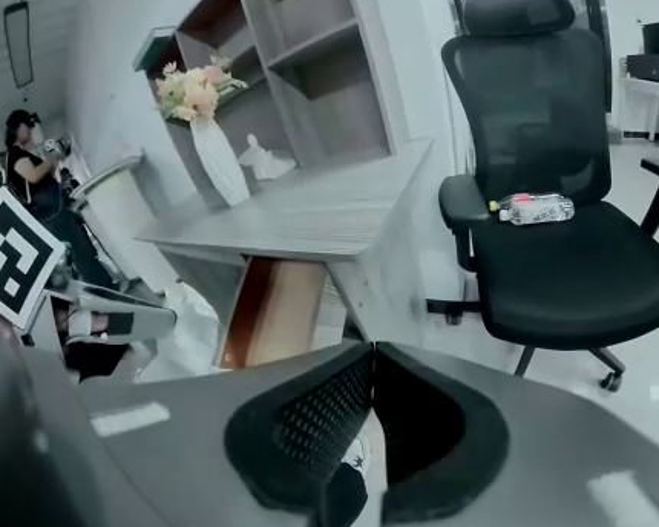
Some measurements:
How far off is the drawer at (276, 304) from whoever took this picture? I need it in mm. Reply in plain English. Measured from the camera, the drawer at (276, 304) is 442 millimeters away.
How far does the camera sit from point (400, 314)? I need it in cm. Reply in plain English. Along the camera's viewing axis, point (400, 314) is 58.2 centimeters out.
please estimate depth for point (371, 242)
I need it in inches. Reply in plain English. The estimated depth of point (371, 242) from the camera is 8.6 inches.
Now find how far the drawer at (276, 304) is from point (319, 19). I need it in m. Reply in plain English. A straight line from point (319, 19) to the drawer at (276, 304) would be 0.650 meters long.
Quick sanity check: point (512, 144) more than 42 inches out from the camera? No.
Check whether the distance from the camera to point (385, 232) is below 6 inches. No.
